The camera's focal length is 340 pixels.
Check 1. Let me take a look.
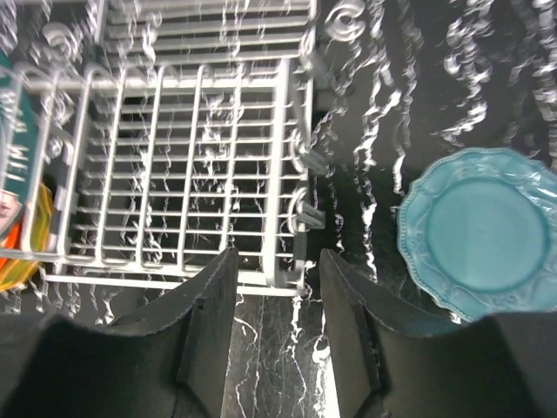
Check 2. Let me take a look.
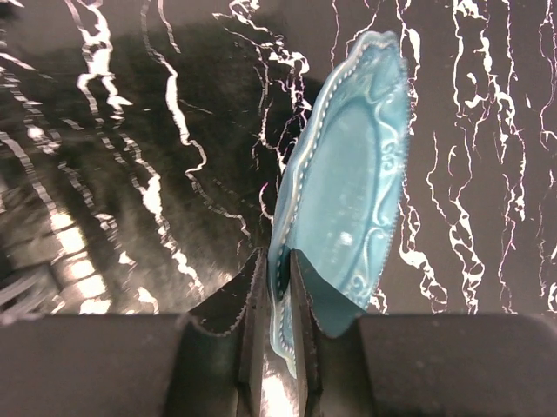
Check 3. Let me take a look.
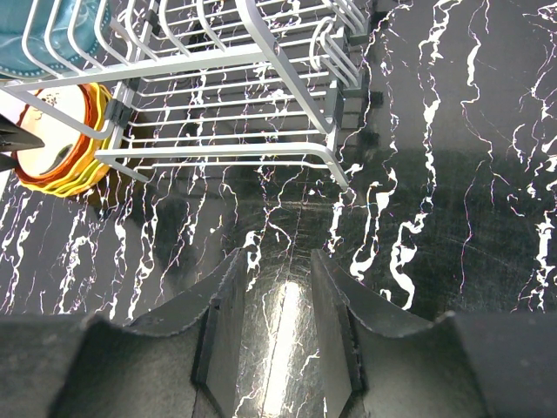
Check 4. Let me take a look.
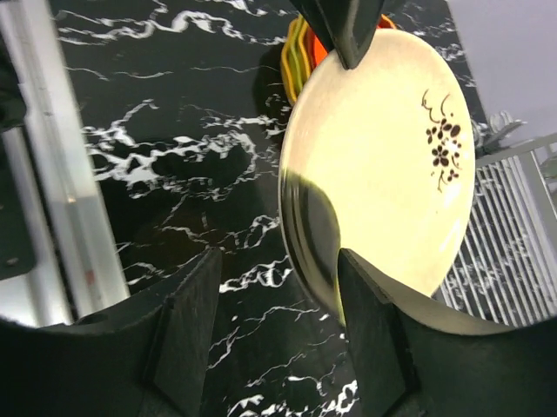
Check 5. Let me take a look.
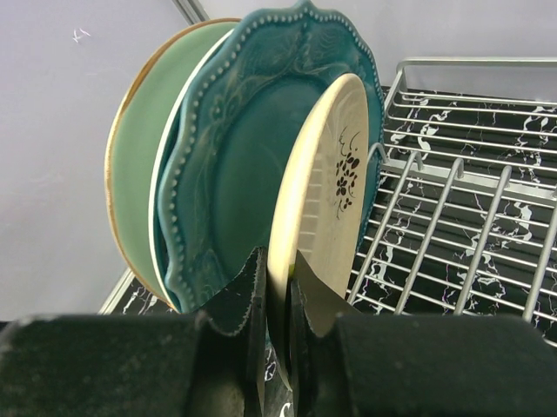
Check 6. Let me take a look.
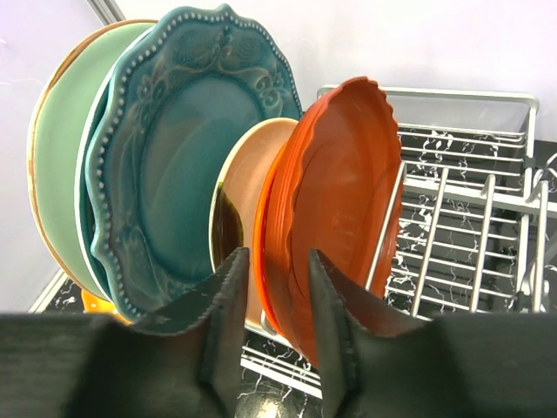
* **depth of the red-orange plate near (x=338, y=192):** 22.6 cm
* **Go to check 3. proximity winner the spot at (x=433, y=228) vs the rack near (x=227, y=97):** The spot at (x=433, y=228)
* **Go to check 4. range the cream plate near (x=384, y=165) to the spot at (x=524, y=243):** 61.4 cm
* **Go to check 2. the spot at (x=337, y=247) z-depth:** 18.4 cm
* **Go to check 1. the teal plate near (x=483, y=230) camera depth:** 40.7 cm
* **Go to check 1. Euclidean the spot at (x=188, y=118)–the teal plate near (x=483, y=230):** 42.0 cm
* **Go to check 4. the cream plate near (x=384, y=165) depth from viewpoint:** 19.2 cm
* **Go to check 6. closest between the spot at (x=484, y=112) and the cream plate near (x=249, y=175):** The cream plate near (x=249, y=175)
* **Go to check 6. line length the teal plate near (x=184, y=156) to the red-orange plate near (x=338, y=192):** 10.0 cm
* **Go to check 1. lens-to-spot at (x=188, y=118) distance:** 49.5 cm
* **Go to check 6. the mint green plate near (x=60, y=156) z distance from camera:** 16.2 cm
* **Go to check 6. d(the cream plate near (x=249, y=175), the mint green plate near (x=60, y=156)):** 9.9 cm
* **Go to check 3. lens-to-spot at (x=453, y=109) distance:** 35.8 cm
